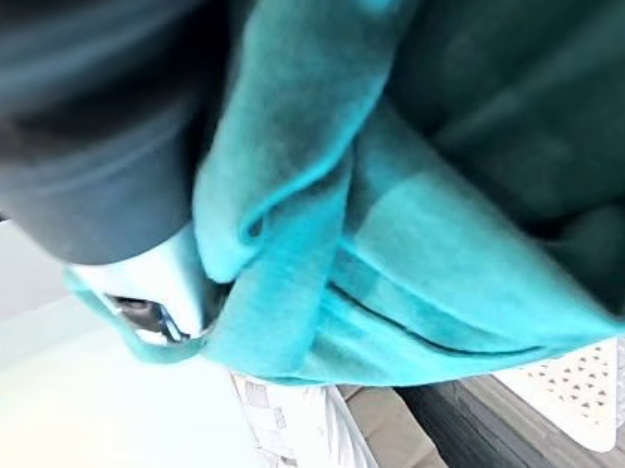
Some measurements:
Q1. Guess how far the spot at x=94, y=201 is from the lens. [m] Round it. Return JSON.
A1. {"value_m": 0.07}

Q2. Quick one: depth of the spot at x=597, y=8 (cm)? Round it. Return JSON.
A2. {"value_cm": 7}

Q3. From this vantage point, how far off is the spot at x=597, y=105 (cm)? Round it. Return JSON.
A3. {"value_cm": 7}

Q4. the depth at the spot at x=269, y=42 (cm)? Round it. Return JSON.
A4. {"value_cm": 6}

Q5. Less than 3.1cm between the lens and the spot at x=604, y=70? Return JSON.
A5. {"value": false}

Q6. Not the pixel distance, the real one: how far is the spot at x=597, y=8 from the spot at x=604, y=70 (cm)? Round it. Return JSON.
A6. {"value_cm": 1}

